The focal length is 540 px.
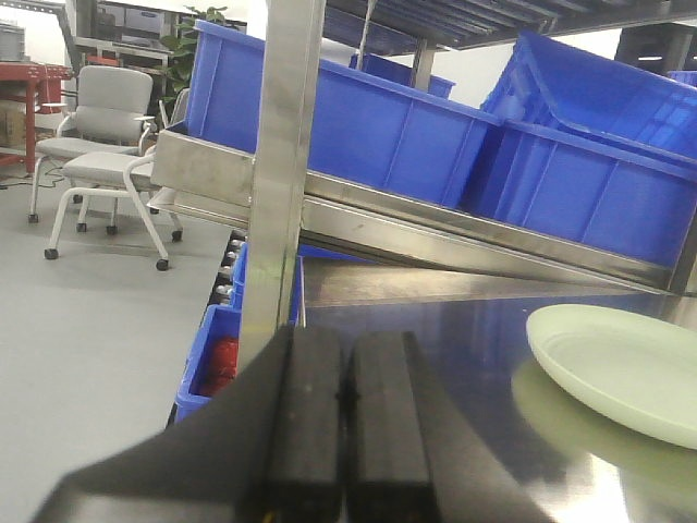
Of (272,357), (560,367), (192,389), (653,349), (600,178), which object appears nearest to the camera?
(272,357)

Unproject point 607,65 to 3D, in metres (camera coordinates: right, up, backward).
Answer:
(0.504, 0.319, -1.007)

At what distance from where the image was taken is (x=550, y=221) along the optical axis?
0.798m

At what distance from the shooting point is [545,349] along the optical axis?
49.3 centimetres

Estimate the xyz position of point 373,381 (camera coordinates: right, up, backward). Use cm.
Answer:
(0.6, -2.5, -9.2)

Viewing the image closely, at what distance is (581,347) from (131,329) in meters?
1.731

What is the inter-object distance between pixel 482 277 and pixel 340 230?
0.656 ft

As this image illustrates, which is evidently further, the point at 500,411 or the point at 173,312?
the point at 173,312

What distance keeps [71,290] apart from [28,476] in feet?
3.500

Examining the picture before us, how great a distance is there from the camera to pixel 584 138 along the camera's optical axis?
2.478ft

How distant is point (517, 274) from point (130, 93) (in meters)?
2.888

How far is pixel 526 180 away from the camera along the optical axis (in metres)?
0.776

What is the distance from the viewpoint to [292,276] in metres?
0.689

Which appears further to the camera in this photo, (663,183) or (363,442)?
(663,183)

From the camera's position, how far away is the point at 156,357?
1.782 m

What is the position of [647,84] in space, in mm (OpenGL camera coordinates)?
(598, 294, -1040)

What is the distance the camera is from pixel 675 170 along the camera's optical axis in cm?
78.3

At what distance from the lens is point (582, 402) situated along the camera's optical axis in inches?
16.54

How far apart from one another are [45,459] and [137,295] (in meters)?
0.980

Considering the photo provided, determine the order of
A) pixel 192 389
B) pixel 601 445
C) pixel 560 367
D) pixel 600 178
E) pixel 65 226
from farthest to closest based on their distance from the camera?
1. pixel 65 226
2. pixel 192 389
3. pixel 600 178
4. pixel 560 367
5. pixel 601 445

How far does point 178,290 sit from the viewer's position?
2323mm

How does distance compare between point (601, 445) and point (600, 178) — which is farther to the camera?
point (600, 178)

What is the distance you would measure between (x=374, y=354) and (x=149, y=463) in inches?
1.84
